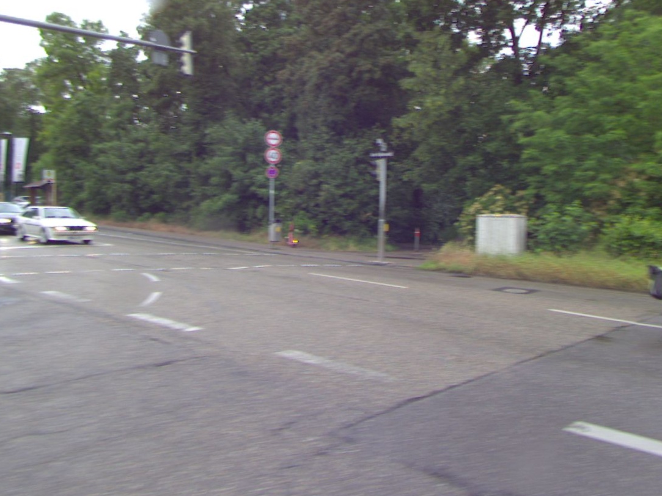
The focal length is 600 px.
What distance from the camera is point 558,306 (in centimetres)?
952

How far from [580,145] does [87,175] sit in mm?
34494

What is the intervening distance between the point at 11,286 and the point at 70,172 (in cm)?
4040

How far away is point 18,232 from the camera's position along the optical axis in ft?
72.7

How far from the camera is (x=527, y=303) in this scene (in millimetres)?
9588

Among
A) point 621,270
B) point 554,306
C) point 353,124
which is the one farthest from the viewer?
point 353,124

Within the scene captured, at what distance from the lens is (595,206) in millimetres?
18625

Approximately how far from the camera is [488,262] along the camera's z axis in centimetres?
1505

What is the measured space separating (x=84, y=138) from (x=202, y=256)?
33069mm

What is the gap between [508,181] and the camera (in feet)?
75.3

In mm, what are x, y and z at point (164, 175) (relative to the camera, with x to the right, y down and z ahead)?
(-9563, -4005, 34049)

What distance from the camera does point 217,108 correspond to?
1480 inches

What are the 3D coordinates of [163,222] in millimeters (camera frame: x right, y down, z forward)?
(-9764, -1419, 34630)

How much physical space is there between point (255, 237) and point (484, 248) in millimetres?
14719

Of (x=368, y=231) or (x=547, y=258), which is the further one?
(x=368, y=231)

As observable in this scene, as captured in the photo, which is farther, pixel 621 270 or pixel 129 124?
pixel 129 124

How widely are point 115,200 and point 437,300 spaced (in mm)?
35606

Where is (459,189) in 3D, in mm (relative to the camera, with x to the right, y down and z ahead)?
(5049, -2262, 23941)

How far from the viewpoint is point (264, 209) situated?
29.5 metres

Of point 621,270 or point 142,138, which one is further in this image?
point 142,138

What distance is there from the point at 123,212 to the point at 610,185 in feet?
99.1

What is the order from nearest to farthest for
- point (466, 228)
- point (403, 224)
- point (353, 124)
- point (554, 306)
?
point (554, 306), point (466, 228), point (353, 124), point (403, 224)

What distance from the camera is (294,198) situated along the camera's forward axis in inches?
1100
